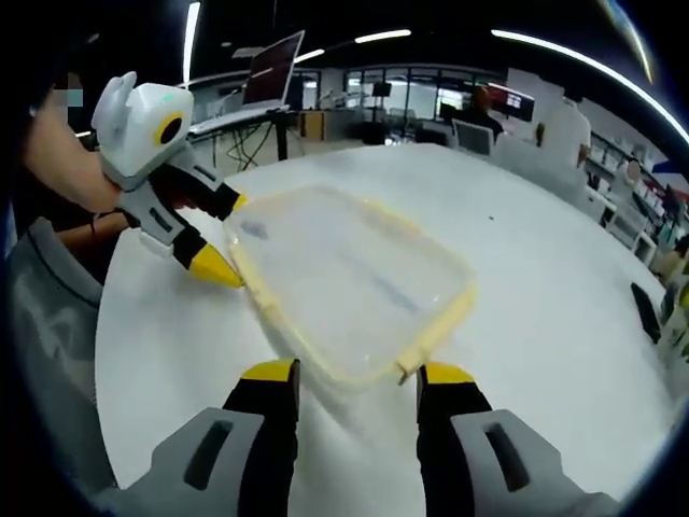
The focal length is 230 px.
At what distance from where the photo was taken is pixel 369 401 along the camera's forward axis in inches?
5.08

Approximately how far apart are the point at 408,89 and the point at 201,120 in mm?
4457

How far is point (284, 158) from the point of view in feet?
2.480

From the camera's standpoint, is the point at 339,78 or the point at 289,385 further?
the point at 339,78

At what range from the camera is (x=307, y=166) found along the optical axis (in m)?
0.511

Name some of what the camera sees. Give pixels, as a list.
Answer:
- clear container (345, 280)

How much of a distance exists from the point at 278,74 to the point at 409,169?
46.5cm

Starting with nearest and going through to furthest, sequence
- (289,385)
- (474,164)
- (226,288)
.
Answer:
(289,385)
(226,288)
(474,164)

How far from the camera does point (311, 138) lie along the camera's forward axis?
171.58 inches

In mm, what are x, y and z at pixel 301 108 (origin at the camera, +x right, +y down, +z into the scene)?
(-1180, -3501, 4263)

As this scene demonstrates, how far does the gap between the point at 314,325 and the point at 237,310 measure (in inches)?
3.04

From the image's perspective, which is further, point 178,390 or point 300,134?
point 300,134

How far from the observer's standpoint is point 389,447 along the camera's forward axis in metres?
0.104

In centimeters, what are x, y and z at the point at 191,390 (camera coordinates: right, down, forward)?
(-12.0, 9.5, 11.7)

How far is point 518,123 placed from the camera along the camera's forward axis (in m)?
2.006

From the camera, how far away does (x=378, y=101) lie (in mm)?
4044

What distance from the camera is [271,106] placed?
49.9cm

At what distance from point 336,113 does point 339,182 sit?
4.746 meters
